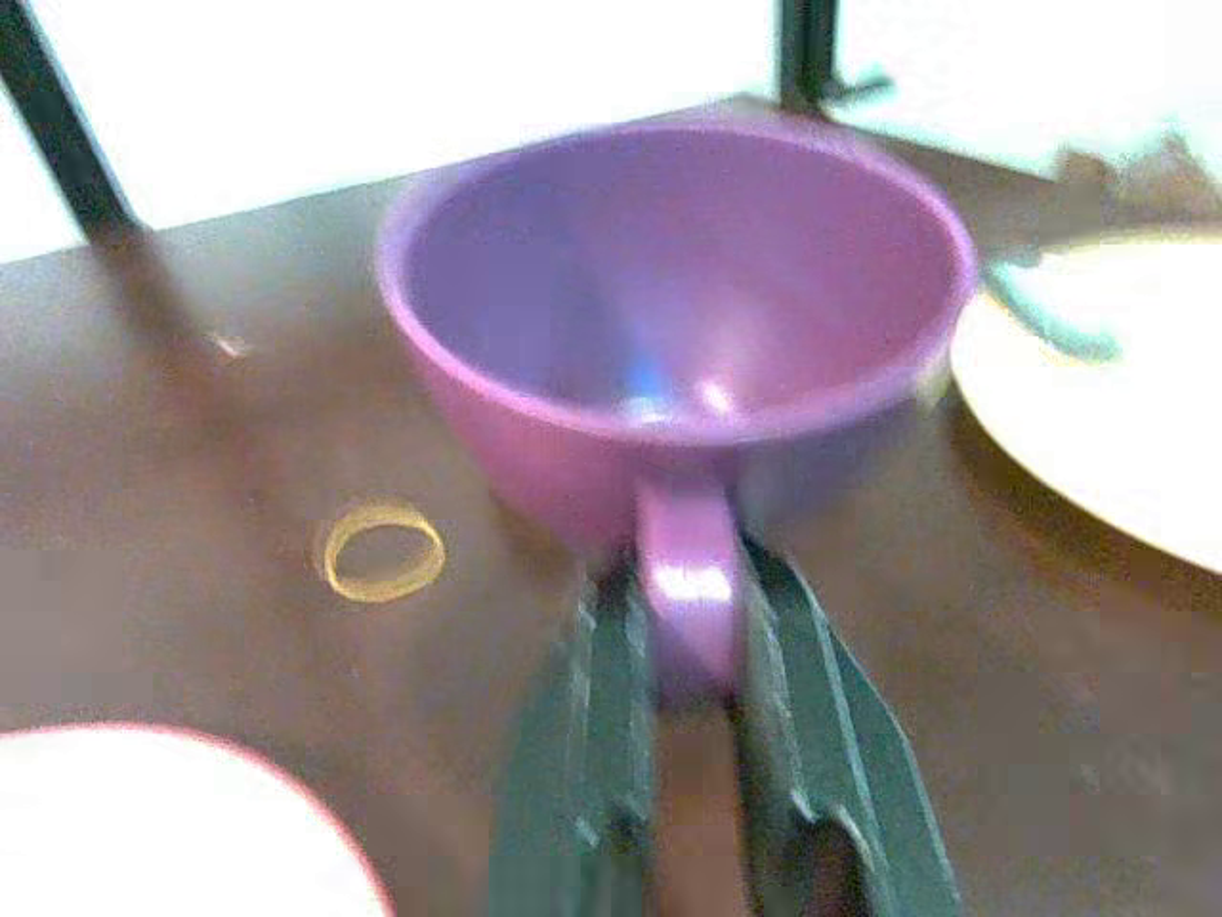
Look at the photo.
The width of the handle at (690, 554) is 1.1 centimeters.
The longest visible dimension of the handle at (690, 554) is 2.7 centimeters.
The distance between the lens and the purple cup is 18.7 centimeters.
